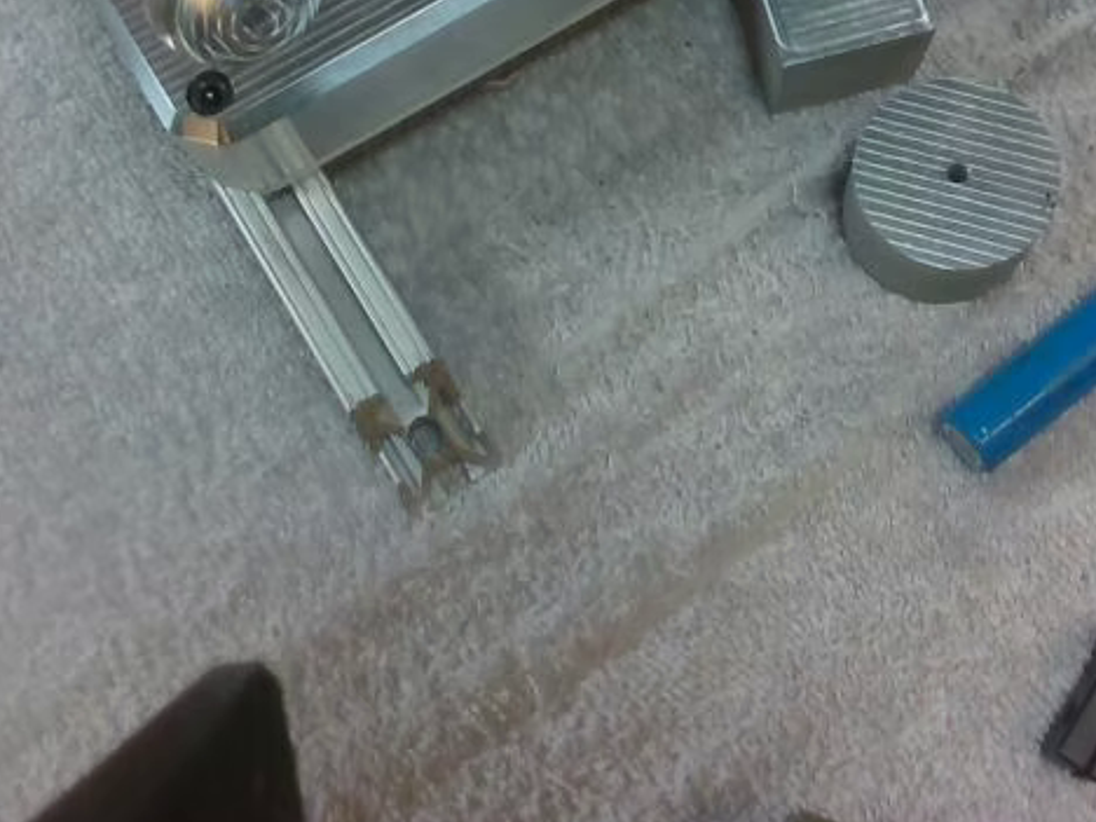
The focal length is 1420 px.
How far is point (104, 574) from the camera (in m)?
0.35
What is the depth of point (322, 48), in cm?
32.5
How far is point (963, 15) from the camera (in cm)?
38.5
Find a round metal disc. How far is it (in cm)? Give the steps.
Location: (954, 186)
Opposite edges: (929, 300), (975, 84)
Span in the image = √((975 - 929)² + (300 - 84)²) = 221 px
Real span ≈ 5.4 cm
Distance = focal length × real span / span in the image = 1420 × 5.4 / 221 = 34.7 cm
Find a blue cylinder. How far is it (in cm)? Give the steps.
Location: (1017, 403)
Opposite edges: (1042, 336), (1087, 392)
Span in the image = √((1087 - 1042)² + (392 - 336)²) = 72 px
Real span ≈ 1.7 cm
Distance = focal length × real span / span in the image = 1420 × 1.7 / 72 = 33.5 cm
